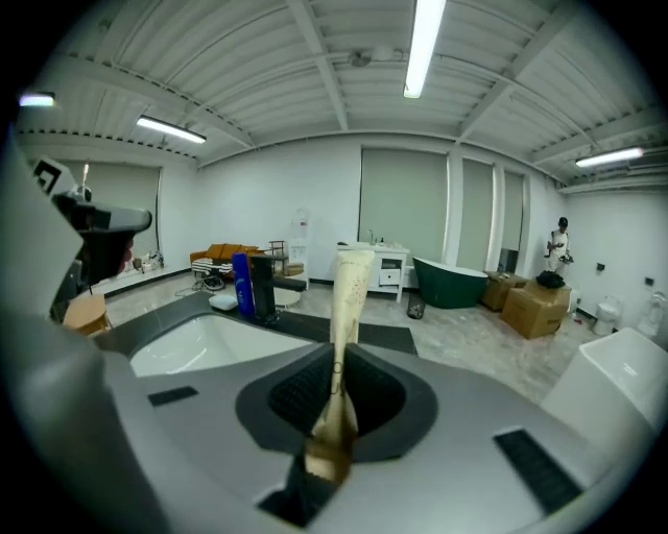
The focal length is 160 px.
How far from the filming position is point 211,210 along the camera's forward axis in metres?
3.249

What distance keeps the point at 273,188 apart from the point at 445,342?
3.737 m

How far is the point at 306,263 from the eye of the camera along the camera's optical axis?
260.4 cm

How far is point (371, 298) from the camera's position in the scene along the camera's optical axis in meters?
2.443

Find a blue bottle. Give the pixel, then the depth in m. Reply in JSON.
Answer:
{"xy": [241, 284], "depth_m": 0.403}

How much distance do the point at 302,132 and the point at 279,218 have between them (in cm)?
170.7

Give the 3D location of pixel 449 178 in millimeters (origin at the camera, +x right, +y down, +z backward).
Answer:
(2013, -1592, -2310)

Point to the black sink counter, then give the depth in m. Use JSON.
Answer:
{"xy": [375, 337], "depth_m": 0.360}

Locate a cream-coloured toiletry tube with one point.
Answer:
(346,304)

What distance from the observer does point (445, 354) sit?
4.044ft

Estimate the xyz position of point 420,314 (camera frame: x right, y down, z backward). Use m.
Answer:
(1.049, 0.628, -1.859)

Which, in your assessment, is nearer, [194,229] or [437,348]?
[437,348]

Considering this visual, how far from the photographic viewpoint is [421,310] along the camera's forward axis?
6.132 feet

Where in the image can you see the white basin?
(204, 341)

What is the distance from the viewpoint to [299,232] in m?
2.529

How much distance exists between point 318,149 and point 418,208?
2.148 meters

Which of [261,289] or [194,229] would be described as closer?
[261,289]

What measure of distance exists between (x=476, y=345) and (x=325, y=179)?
10.941ft

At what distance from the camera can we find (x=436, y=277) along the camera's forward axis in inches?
78.73

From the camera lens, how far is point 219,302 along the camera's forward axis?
42.9 cm

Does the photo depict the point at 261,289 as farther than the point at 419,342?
No
